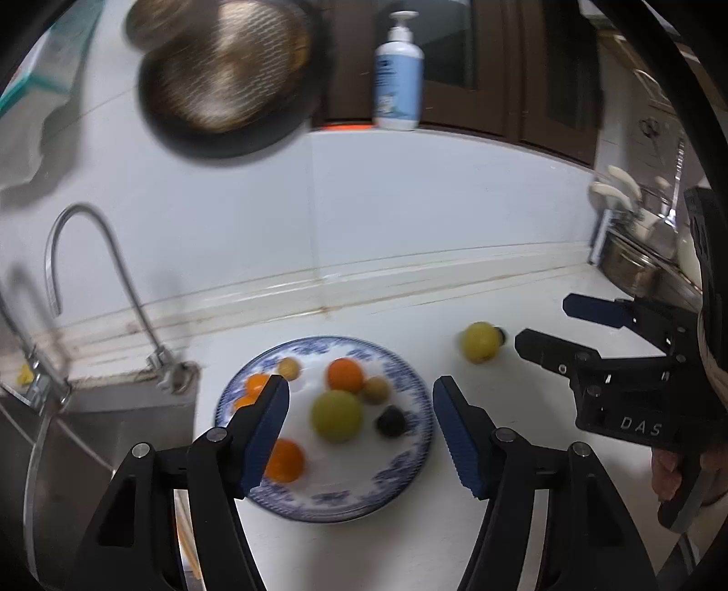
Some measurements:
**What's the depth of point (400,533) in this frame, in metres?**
Around 0.169 m.

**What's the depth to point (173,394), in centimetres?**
Around 29.2 cm.

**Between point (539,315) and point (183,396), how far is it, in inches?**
Around 21.3 in.

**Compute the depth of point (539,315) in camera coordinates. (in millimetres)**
Around 397 mm.

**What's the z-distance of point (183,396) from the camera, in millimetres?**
Around 292 mm.

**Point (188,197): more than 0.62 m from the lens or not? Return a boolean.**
False

